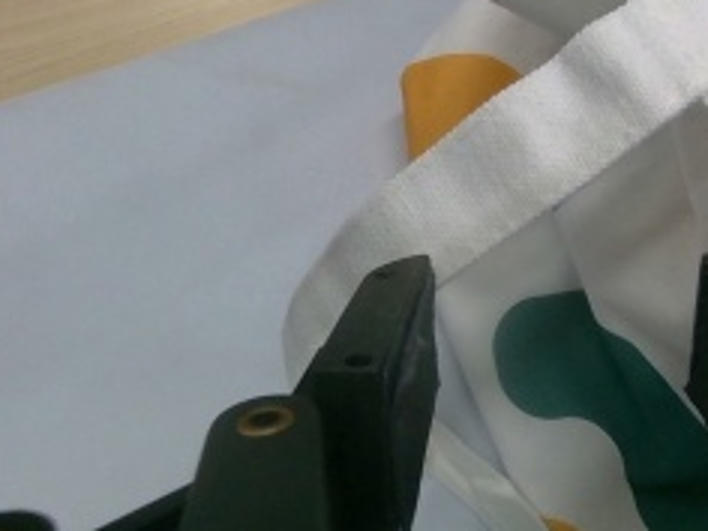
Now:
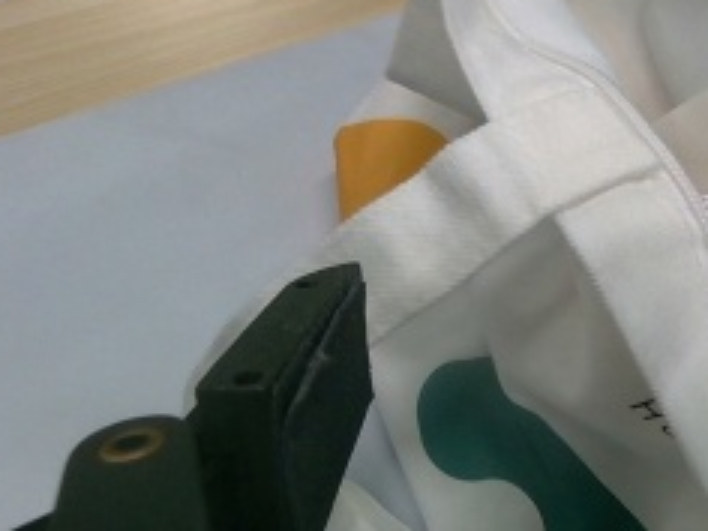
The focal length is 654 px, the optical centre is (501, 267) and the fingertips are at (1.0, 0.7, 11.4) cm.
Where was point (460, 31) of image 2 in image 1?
out of view
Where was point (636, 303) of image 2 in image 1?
out of view
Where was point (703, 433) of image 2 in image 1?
out of view
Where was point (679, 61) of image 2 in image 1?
out of view
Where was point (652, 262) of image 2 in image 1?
out of view
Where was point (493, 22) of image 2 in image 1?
out of view
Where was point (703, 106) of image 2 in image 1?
out of view
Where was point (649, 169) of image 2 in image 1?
out of view
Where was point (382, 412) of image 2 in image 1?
[456, 351]
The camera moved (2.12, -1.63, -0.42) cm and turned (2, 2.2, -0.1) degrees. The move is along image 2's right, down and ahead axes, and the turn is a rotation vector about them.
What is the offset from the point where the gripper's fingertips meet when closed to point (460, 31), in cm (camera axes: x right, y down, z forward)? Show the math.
Match in image 1: out of view, so can't triangulate
Depth by eye ≈ 13.5 cm
Right of the camera = (x - centre x) · depth / focal length = (460 - 501) · 13.5 / 654 = -0.8 cm
Down from the camera = (y - centre y) · depth / focal length = (31 - 267) · 13.5 / 654 = -4.9 cm
Offset = (right, down, depth) - fingertips = (-0.8, -4.9, 13.5) - (1.0, 0.7, 11.4) = (-1.8, -5.6, 2.1) cm
Between the fingers? no
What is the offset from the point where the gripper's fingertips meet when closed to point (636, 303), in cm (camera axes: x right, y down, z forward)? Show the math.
Match in image 1: out of view, so can't triangulate
Depth by eye ≈ 11.9 cm
Right of the camera = (x - centre x) · depth / focal length = (636 - 501) · 11.9 / 654 = 2.5 cm
Down from the camera = (y - centre y) · depth / focal length = (303 - 267) · 11.9 / 654 = 0.7 cm
Offset = (right, down, depth) - fingertips = (2.5, 0.7, 11.9) - (1.0, 0.7, 11.4) = (1.5, 0.0, 0.5) cm
Between the fingers? maybe
